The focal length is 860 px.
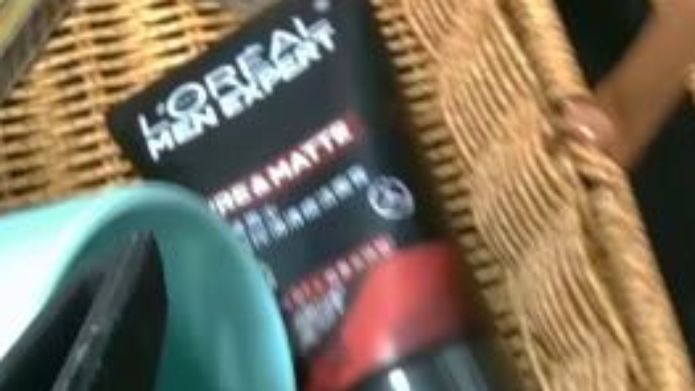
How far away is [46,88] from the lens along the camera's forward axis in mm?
240

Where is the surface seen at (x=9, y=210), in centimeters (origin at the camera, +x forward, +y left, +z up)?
(22.5, 8.8, -0.4)

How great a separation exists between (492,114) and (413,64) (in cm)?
4.0

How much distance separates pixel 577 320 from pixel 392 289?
0.041m

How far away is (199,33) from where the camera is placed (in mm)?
252

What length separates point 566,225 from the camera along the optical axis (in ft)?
0.594

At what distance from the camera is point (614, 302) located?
0.552 ft

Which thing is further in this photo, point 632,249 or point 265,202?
point 265,202

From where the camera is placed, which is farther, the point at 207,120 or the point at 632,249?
the point at 207,120

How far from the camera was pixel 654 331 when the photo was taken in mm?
159

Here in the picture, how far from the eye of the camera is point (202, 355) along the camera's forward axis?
0.140 meters

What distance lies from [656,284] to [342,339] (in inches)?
2.74

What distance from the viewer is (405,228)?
0.195m

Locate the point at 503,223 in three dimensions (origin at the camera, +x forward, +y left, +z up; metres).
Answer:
(0.214, -0.039, -0.007)

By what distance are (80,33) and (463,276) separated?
13.0cm

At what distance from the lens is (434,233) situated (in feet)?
0.649

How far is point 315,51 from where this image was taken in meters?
0.208

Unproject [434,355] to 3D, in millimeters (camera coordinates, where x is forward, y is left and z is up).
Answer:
(186, -19, -35)

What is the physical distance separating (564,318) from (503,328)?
0.096 ft

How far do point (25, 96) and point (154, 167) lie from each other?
0.169 ft
